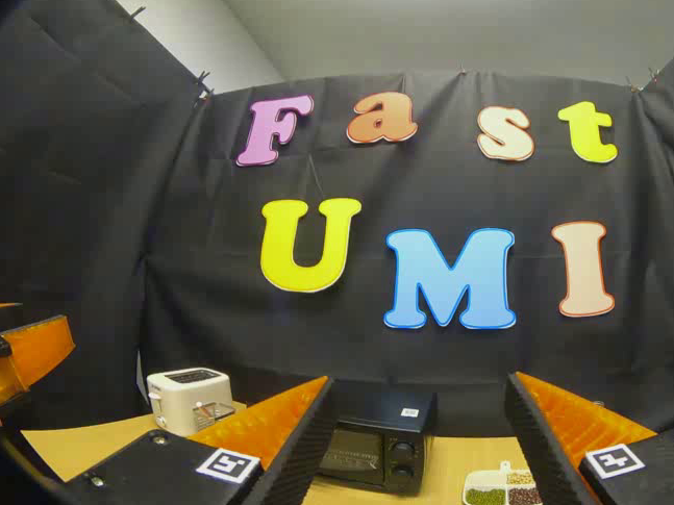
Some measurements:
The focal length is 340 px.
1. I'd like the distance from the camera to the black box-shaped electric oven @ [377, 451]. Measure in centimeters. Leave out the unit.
46.4
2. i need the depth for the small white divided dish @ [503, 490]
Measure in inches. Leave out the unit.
15.2
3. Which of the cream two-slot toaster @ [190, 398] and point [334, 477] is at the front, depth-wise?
point [334, 477]
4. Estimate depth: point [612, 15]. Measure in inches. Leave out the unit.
30.1
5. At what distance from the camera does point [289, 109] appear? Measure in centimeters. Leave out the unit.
114.5
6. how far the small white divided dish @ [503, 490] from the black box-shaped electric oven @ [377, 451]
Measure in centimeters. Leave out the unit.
24.2
